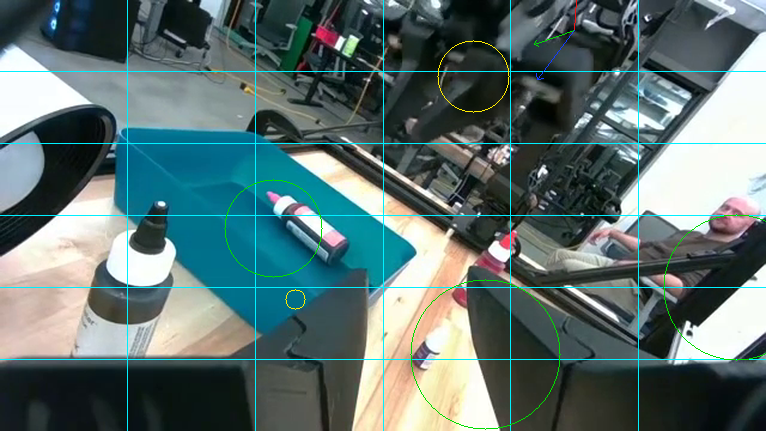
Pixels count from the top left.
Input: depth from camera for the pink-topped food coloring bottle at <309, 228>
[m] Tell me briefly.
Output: Depth: 0.433 m.
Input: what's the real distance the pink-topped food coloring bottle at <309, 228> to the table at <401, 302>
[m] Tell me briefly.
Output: Estimated: 0.138 m.
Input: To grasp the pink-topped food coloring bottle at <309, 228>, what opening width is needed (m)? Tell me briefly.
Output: I'd put it at 0.035 m.
